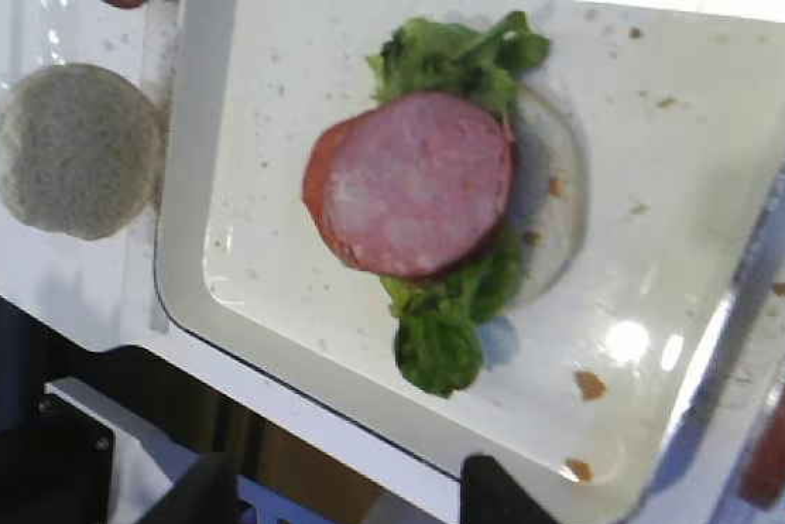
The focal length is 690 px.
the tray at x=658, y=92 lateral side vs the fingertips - Right.
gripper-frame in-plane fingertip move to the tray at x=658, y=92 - Right 9.8cm and up 5.4cm.
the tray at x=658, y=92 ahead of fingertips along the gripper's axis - 12.4cm.
